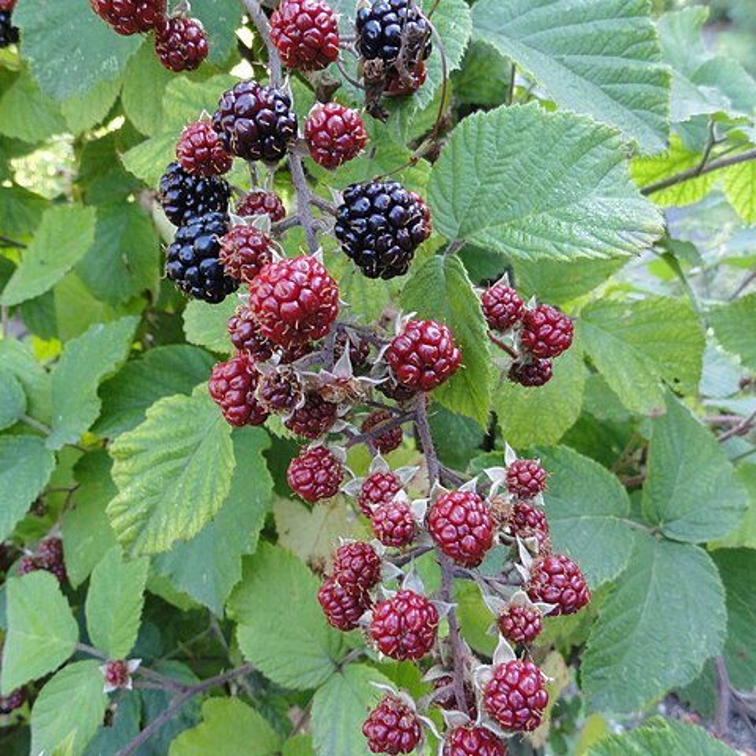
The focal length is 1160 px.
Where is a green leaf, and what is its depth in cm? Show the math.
Location: (545, 203)
Endpoints: (435, 164), (660, 214)
Apparent span = √((660 - 435)² + (214 - 164)²) = 230 px
True span ≈ 5.0 cm
Depth = focal length × true span / apparent span = 1160 × 5.0 / 230 = 25.2 cm
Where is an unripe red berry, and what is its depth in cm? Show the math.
Location: (295, 301)
Endpoints: (260, 331), (326, 271)
Apparent span = √((326 - 260)² + (331 - 271)²) = 89 px
True span ≈ 1.6 cm
Depth = focal length × true span / apparent span = 1160 × 1.6 / 89 = 20.9 cm
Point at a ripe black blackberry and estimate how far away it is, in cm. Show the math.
Location: (381, 227)
Endpoints: (375, 181), (388, 277)
Apparent span = √((388 - 375)² + (277 - 181)²) = 97 px
True span ≈ 1.9 cm
Depth = focal length × true span / apparent span = 1160 × 1.9 / 97 = 22.7 cm
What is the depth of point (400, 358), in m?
0.226
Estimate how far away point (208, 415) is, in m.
0.307
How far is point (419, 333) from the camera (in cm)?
22.6
